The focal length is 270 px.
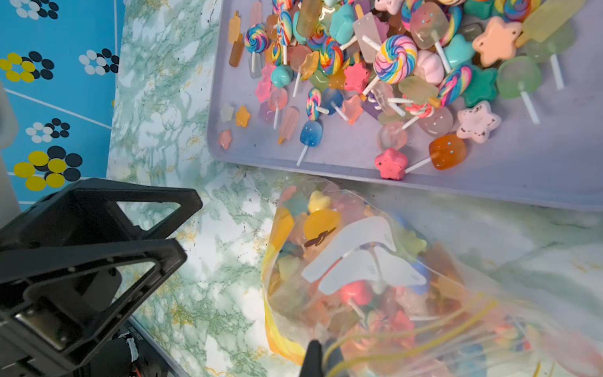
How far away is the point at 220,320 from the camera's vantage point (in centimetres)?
31.2

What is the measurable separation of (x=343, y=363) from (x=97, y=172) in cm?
73.4

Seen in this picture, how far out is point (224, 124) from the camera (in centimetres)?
33.3

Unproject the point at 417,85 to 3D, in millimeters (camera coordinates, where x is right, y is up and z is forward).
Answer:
(77, 63, 178)

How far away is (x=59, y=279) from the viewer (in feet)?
0.459

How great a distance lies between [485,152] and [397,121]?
0.193 feet

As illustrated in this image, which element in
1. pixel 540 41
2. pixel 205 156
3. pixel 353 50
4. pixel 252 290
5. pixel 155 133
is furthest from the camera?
pixel 155 133

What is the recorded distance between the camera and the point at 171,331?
14.76 inches

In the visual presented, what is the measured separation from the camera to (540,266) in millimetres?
147

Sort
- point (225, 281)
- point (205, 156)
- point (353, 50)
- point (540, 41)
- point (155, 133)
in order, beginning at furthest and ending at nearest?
point (155, 133), point (205, 156), point (225, 281), point (353, 50), point (540, 41)

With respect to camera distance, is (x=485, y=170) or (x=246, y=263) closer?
(x=485, y=170)

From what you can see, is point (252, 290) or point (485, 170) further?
point (252, 290)

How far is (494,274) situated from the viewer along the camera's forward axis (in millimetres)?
159

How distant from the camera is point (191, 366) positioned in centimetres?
33.9

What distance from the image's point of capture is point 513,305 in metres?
0.147

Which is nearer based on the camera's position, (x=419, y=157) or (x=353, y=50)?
(x=419, y=157)

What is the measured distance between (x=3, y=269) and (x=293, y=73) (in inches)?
9.36

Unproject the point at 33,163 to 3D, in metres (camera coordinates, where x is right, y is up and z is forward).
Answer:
(-0.525, 0.044, 0.557)

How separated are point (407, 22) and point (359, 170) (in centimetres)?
9.9

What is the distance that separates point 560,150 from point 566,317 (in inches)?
3.42

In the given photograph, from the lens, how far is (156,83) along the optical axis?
1.495 feet

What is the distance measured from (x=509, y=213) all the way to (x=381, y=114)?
10.3cm

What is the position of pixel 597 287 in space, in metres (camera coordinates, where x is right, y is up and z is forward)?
(0.157, -0.050, 0.132)
